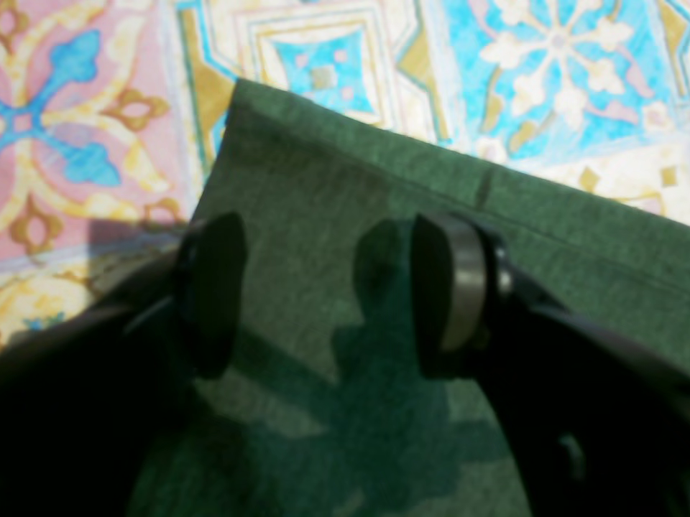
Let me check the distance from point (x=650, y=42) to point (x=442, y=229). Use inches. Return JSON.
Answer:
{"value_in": 5.5}
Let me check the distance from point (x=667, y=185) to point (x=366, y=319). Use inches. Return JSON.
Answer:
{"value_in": 4.9}
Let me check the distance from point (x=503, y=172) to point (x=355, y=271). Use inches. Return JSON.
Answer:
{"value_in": 2.5}
